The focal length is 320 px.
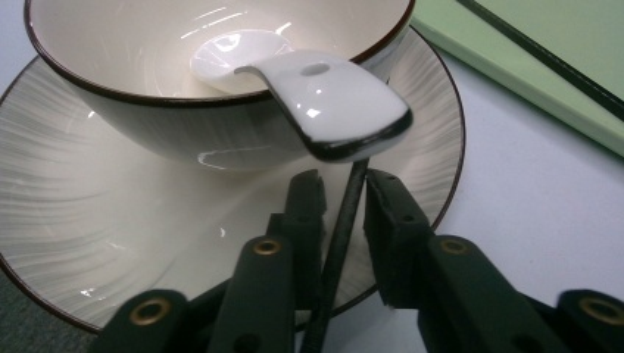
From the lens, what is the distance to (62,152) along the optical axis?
0.439 feet

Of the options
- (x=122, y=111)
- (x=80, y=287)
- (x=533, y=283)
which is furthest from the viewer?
(x=533, y=283)

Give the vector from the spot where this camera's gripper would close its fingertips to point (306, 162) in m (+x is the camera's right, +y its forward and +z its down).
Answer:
(-0.012, 0.028, -0.014)

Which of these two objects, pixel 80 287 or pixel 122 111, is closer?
pixel 122 111

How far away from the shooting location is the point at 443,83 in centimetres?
13.6

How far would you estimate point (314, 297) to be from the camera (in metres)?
0.071

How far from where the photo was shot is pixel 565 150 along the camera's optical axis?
0.508 ft

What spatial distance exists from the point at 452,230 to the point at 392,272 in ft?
0.238

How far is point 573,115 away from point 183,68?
0.183 metres

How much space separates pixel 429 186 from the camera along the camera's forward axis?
0.385 feet

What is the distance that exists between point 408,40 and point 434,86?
29 mm

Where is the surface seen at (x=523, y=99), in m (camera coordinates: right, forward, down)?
(0.114, 0.172, -0.042)

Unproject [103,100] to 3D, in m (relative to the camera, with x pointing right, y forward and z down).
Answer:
(-0.049, 0.074, -0.018)

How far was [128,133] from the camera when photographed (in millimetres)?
87

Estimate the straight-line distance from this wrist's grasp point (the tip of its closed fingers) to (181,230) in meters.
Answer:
0.063

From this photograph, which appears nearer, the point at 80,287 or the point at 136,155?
the point at 80,287

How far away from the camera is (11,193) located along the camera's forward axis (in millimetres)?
111

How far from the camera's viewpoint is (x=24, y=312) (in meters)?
0.106

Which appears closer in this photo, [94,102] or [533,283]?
[94,102]

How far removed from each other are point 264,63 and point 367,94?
3.1 centimetres

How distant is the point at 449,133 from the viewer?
124 millimetres

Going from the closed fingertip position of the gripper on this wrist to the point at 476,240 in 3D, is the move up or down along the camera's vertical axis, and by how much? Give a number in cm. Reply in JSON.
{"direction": "down", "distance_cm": 1.9}

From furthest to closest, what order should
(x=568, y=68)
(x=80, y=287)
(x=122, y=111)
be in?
(x=568, y=68)
(x=80, y=287)
(x=122, y=111)

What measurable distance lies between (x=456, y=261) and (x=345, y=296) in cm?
3.1

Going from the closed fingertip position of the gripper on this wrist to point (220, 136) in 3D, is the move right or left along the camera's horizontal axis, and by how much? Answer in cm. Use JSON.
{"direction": "left", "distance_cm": 3.2}

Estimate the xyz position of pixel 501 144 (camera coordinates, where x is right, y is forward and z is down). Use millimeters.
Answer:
(93, 156, -16)

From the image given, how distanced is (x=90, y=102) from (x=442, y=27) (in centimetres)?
19.5
